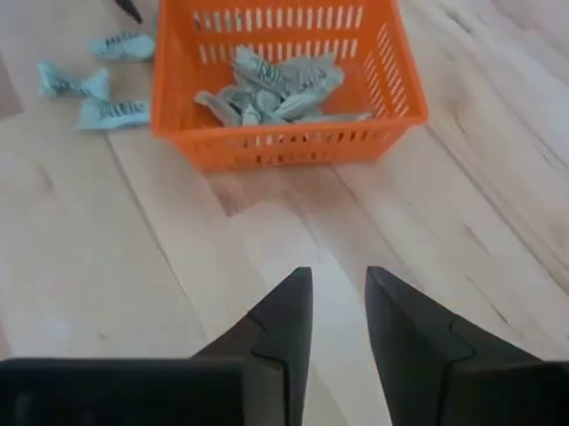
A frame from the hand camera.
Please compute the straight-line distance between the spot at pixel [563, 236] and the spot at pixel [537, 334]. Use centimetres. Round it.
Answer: 7 centimetres
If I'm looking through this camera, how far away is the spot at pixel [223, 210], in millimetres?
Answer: 251 millimetres
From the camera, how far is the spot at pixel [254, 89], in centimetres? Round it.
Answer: 28 centimetres
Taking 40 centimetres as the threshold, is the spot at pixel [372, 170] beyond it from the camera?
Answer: no
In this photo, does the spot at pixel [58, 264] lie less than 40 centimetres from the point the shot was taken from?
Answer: yes
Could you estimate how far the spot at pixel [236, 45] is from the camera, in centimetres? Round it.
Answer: 28 centimetres
